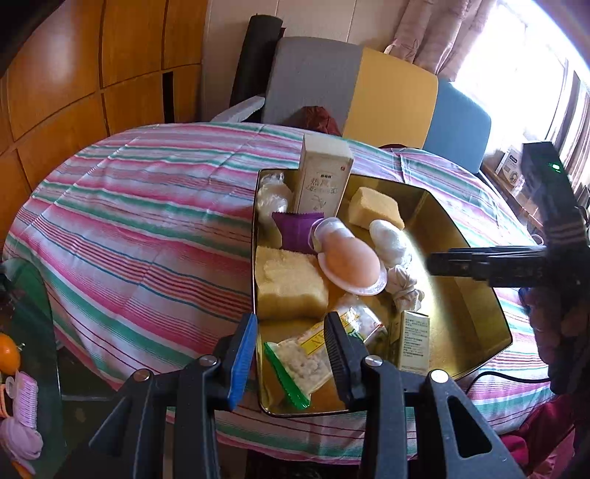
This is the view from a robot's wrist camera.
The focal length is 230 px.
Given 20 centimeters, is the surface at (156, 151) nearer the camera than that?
No.
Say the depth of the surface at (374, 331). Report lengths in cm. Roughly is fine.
18
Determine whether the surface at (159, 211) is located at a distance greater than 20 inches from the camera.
No.
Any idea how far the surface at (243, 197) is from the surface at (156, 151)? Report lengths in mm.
282
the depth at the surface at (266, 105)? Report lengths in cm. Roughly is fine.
87
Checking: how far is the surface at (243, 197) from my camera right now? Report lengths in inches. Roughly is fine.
13
